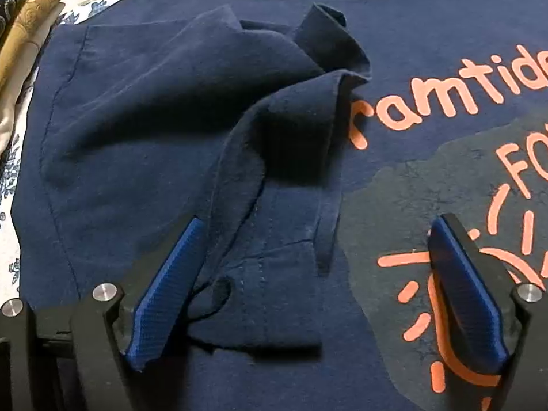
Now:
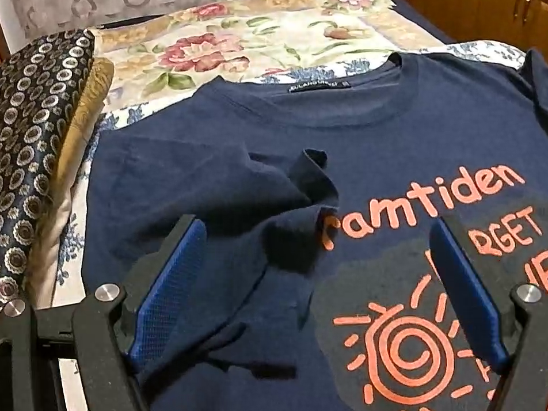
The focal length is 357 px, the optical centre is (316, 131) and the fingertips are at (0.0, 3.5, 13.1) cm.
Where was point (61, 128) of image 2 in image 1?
out of view
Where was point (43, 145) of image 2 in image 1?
out of view
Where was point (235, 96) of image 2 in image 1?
out of view
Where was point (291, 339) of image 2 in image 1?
[310, 297]
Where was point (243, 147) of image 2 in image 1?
[225, 9]
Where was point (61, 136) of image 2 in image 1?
out of view
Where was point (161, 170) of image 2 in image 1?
[121, 60]
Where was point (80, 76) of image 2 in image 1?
out of view
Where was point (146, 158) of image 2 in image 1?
[103, 50]
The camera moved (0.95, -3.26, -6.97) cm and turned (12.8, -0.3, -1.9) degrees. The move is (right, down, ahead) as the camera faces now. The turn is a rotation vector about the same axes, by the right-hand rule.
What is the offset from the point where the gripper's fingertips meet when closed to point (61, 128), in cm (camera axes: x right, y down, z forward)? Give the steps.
Same point in image 1: out of view, so can't triangulate
Depth by eye ≈ 22.2 cm
Right of the camera ≈ -19.5 cm
Down from the camera ≈ -0.3 cm
From the fingertips = (right, down, depth) − fingertips = (-19.5, -0.3, 22.2) − (0.0, 3.5, 13.1) = (-19.5, -3.8, 9.1) cm
If I closed now, would that point be between the fingertips? no
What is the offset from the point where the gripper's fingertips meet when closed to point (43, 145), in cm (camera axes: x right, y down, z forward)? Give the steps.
Same point in image 1: out of view, so can't triangulate
Depth by eye ≈ 19.4 cm
Right of the camera ≈ -19.0 cm
Down from the camera ≈ 1.0 cm
From the fingertips = (right, down, depth) − fingertips = (-19.0, 1.0, 19.4) − (0.0, 3.5, 13.1) = (-19.0, -2.5, 6.3) cm
If I closed now, would that point be between the fingertips? no
